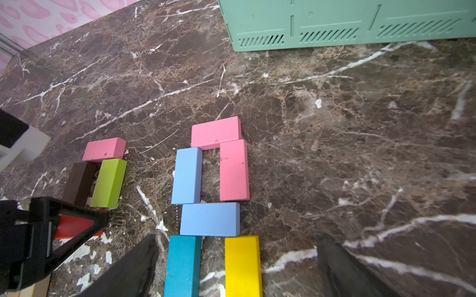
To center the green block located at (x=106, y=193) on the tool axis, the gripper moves 17.0 centimetres to the left and 5.7 centimetres down.
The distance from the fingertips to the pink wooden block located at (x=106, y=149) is 24.4 centimetres.
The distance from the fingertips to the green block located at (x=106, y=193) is 20.8 centimetres.
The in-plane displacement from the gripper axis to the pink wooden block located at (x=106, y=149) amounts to 19.0 centimetres to the left and 2.0 centimetres down.
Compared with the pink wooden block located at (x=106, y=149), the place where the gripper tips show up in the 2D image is lower.
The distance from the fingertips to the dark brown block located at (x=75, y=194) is 26.3 centimetres.
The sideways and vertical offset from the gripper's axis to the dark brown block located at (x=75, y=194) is 22.6 centimetres to the left and 6.8 centimetres down.
